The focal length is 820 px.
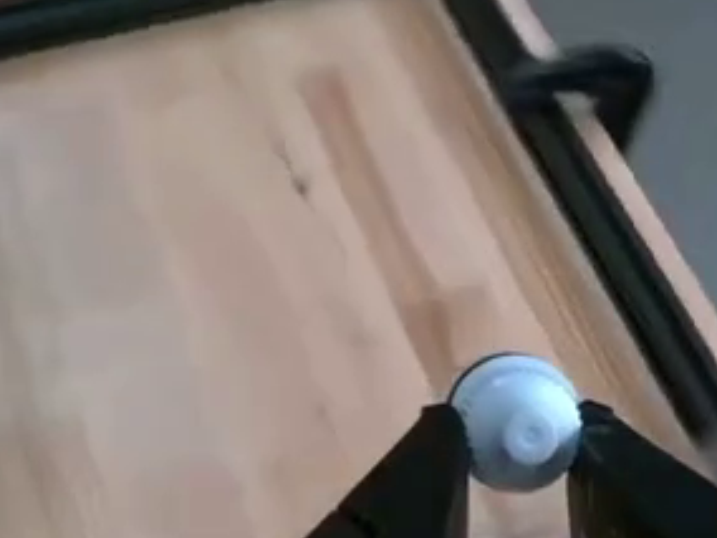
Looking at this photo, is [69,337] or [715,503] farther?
[69,337]

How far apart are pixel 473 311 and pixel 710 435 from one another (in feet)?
0.38

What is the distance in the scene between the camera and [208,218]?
1.252 ft

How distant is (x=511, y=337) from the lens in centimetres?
35.8

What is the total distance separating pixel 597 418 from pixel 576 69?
0.32m

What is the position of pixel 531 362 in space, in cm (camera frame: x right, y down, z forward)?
(2.2, 1.2, 10.3)

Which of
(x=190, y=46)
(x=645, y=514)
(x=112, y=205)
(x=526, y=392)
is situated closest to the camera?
(x=645, y=514)

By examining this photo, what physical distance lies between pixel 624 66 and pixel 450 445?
0.34m

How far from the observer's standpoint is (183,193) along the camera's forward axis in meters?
0.39

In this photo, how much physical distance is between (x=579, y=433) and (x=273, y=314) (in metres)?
0.27

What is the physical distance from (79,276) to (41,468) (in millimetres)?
84

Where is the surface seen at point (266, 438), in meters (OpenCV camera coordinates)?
(-0.036, 0.069, 0.334)

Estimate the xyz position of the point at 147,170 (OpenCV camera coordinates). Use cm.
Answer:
(-9.6, -4.5, 39.2)

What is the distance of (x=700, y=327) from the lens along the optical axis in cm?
34.5

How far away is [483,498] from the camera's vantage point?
324mm

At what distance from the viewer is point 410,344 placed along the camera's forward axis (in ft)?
1.16

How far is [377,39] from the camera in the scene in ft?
1.43

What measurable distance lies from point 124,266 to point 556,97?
217 millimetres

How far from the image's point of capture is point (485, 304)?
365mm

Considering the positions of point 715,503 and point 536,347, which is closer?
point 715,503

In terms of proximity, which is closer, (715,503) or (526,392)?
(715,503)

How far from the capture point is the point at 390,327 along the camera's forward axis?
14.12 inches

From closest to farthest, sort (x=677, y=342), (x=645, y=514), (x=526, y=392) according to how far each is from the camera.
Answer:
1. (x=645, y=514)
2. (x=526, y=392)
3. (x=677, y=342)
